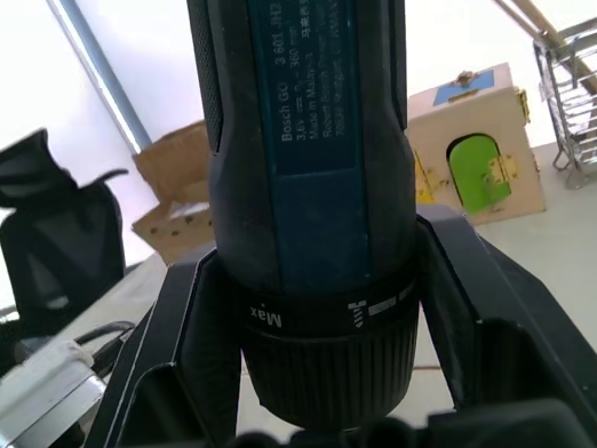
Between the spot at x=42, y=372 and the spot at x=400, y=4, the one that lies farther from the camera is the spot at x=42, y=372.
Relative to the camera, the electric screwdriver at x=303, y=169 sits at a depth of 0.067 meters.
Given the spot at x=114, y=116 and the spot at x=356, y=94, the farther one from the lens is the spot at x=114, y=116.
From the viewpoint of this photo, the spot at x=223, y=24 is 0.062 meters away.
The depth of the spot at x=348, y=34 is 0.062 meters.
The distance from the camera to the spot at x=305, y=424 is 0.095 meters.
